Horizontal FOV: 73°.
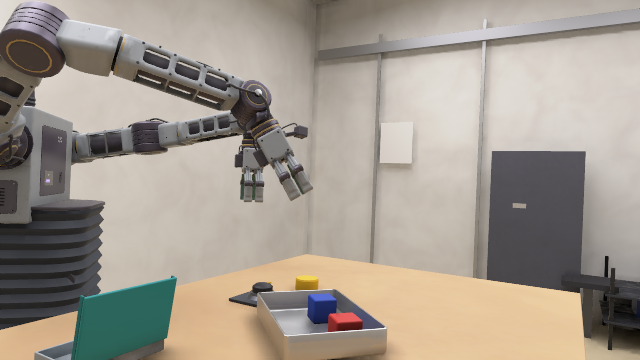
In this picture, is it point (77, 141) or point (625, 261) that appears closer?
point (77, 141)

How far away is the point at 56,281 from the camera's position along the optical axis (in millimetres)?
1123

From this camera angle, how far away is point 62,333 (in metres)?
0.76

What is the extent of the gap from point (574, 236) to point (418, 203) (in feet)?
4.49

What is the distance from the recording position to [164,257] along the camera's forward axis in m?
3.13

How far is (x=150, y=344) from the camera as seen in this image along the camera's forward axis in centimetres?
68.8

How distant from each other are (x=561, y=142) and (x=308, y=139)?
2.44 m

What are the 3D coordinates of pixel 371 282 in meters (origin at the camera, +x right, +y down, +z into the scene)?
(0.147, 0.293, 1.240)

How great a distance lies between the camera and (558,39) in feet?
11.90

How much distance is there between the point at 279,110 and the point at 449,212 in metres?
1.90

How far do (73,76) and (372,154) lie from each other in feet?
9.12

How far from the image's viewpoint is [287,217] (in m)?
4.47

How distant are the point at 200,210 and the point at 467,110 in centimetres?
252.2

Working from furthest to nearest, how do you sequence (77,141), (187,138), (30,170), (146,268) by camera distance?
(146,268) > (77,141) > (187,138) > (30,170)

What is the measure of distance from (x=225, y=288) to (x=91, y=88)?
2.06 meters

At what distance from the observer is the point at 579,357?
749mm

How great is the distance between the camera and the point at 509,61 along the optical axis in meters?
3.82

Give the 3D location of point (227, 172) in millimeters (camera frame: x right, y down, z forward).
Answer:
(-782, -63, 3670)

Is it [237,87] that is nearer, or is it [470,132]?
[237,87]

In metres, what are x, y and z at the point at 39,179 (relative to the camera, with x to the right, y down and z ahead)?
(-0.737, -0.001, 1.141)

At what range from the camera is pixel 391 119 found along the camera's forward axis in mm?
4355

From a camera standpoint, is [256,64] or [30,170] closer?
[30,170]

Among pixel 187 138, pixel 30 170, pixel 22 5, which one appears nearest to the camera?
pixel 22 5
